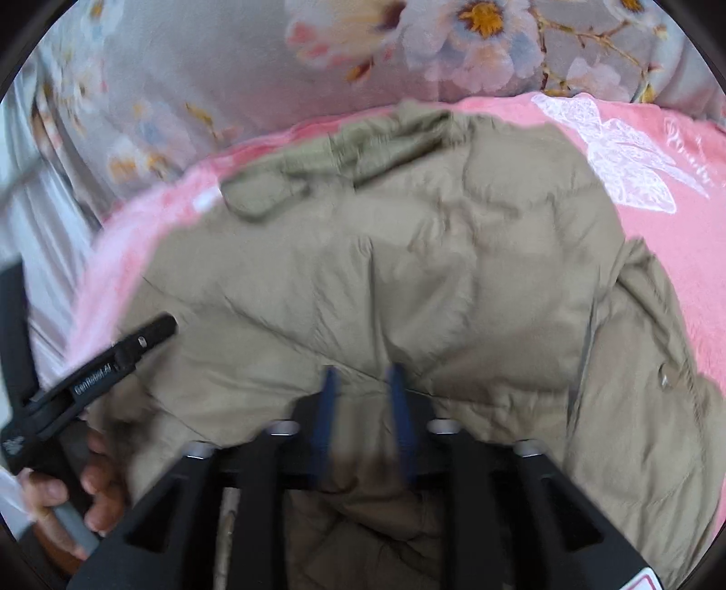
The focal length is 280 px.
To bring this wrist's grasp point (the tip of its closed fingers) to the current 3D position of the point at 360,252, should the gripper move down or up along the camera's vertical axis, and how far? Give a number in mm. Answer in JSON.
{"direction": "up", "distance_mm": 66}

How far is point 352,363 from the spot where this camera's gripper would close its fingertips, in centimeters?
1.3

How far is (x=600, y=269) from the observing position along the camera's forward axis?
3.63 inches

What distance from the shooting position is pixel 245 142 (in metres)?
0.417

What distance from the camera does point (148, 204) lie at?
436 millimetres

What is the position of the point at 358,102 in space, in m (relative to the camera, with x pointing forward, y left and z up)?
(0.341, 0.009, 0.300)

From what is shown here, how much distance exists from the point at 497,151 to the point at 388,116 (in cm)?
12.0

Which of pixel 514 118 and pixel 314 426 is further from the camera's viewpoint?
pixel 514 118

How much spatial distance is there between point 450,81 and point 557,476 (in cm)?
44.1

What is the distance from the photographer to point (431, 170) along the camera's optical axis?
0.566 ft

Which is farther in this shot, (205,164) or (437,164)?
(205,164)

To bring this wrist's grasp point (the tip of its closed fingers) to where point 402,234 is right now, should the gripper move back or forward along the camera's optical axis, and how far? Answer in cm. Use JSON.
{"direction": "forward", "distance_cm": 2.7}

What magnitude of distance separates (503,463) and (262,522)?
0.066m

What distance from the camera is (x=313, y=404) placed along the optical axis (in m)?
0.095

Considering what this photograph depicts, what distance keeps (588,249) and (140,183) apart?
775 millimetres

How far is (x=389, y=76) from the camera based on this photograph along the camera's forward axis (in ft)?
0.959

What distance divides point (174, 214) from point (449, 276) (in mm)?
491

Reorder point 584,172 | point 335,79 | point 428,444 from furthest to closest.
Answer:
point 335,79
point 584,172
point 428,444

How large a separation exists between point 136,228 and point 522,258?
591mm

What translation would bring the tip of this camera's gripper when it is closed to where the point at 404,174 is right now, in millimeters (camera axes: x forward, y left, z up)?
(54, -27, 129)

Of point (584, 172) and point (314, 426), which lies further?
point (584, 172)

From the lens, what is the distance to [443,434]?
0.074 meters

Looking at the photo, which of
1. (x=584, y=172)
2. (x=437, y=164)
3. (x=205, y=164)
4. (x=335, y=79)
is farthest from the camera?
(x=205, y=164)

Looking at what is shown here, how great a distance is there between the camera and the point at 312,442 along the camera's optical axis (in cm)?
7.6

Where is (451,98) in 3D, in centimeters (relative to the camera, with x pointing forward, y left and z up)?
(32.3, -12.9, 30.7)

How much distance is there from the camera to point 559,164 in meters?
0.125

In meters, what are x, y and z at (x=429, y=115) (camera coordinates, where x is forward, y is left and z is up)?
(0.193, -0.054, 0.158)
